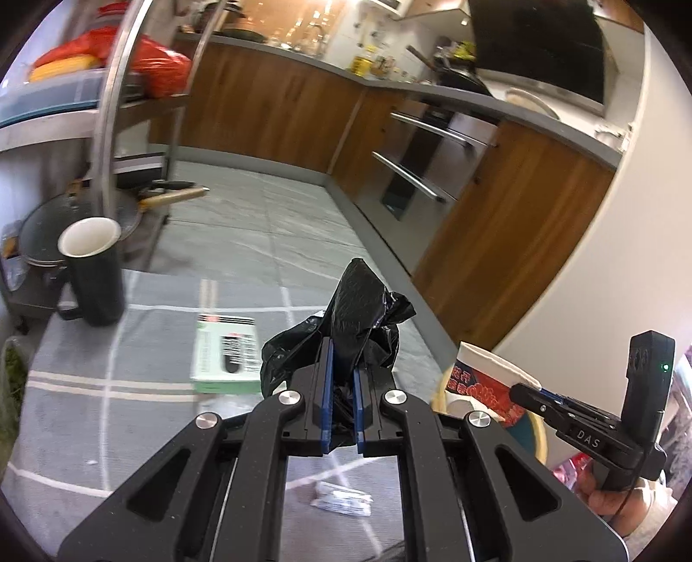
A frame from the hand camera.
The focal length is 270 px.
When you look at this photo, can you tell me which of the two, the crumpled black plastic bag at (346,320) or the small white wrapper at (341,506), is positioned farther away from the camera that took it?
(A) the small white wrapper (B) the crumpled black plastic bag
A
When you look at this photo, can you tell me which of the two, the grey checked tablecloth at (129,381) or the spot at (155,249), is positioned farther away from the camera that took it?
(A) the grey checked tablecloth at (129,381) (B) the spot at (155,249)
B
When you look at this photo, can you tell me which of the two, the spot at (513,216) or the spot at (450,487), is positioned farther away from the camera that took it?
(A) the spot at (450,487) (B) the spot at (513,216)
B
